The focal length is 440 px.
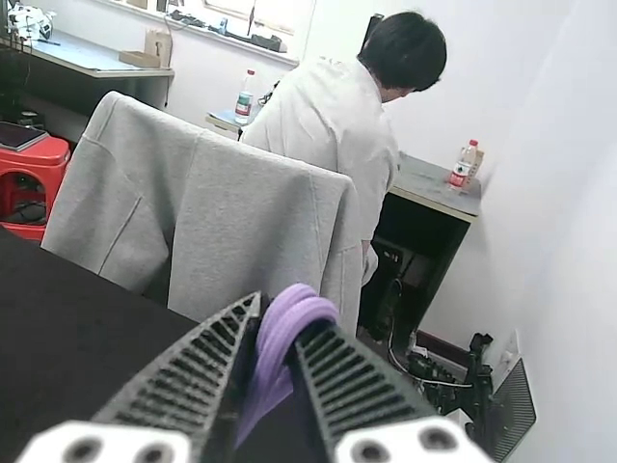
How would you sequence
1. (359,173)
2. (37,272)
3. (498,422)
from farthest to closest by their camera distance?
(498,422)
(359,173)
(37,272)

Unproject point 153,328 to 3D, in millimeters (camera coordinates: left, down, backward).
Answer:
(210, 143, -620)

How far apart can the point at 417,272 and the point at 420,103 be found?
0.81 meters

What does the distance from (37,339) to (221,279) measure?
33.3 cm

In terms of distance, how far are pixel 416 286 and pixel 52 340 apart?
70.74 inches

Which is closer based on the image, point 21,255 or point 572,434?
point 21,255

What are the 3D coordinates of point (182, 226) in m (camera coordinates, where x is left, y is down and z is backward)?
(0.224, -0.002, -0.816)

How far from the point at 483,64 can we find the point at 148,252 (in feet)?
5.80

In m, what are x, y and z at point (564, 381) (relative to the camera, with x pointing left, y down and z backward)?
(-0.697, 0.410, -1.167)

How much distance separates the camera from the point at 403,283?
2.12 metres

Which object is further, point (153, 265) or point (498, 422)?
point (498, 422)

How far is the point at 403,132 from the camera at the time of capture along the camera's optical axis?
7.176ft

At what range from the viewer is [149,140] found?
2.571ft

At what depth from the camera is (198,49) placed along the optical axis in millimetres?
2531

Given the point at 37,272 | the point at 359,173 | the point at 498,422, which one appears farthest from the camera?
the point at 498,422

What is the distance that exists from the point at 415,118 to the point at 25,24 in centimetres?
204.5

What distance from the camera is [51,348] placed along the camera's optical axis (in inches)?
21.38

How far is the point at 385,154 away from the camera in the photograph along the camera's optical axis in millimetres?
1007

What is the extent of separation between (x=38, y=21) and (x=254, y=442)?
8.628ft

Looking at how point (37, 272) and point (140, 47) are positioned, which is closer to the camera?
point (37, 272)

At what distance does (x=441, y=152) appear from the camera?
2.16 metres

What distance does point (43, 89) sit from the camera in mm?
2623

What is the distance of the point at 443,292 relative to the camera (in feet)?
6.62
